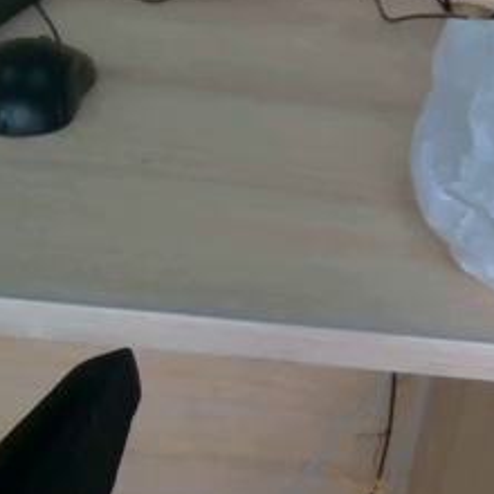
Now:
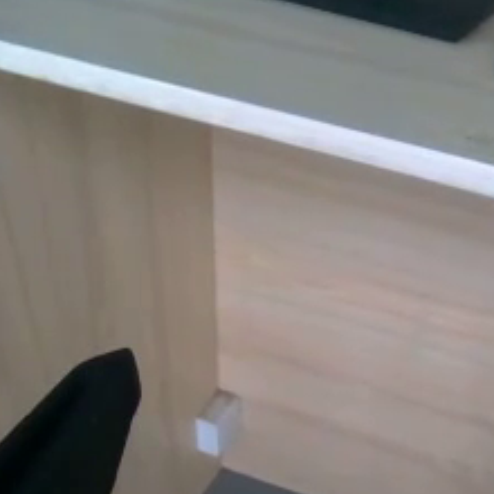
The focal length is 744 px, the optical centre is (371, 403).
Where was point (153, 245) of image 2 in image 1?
out of view
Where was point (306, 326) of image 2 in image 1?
out of view
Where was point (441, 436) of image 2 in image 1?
[173, 481]
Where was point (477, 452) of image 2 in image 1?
[216, 488]
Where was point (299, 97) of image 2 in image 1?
out of view
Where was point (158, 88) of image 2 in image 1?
out of view
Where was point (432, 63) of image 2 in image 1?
out of view
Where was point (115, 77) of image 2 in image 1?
out of view
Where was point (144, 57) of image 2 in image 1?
out of view
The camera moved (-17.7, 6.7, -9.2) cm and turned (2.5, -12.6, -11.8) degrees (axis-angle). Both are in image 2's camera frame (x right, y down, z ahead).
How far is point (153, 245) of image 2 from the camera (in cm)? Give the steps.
Same point in image 1: out of view, so can't triangulate
Depth by eye ≈ 90.3 cm
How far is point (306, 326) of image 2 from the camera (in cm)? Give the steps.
Same point in image 1: out of view, so can't triangulate
Depth by eye ≈ 110.2 cm
